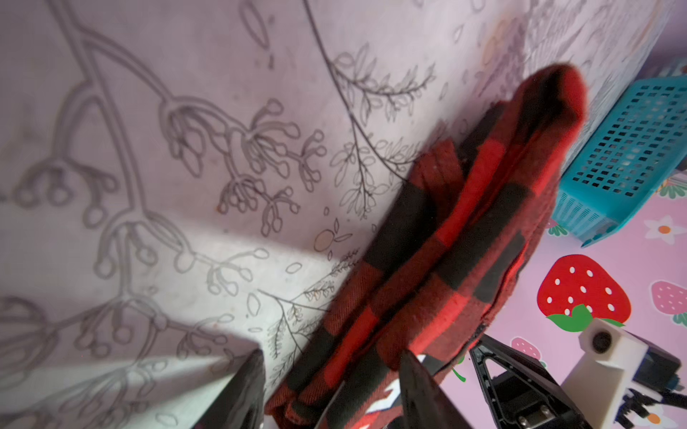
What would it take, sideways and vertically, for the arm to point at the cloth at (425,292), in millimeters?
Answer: Translate 35 millimeters to the right and 23 millimeters up.
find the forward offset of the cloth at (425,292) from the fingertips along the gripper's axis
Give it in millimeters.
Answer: 9 millimeters forward.
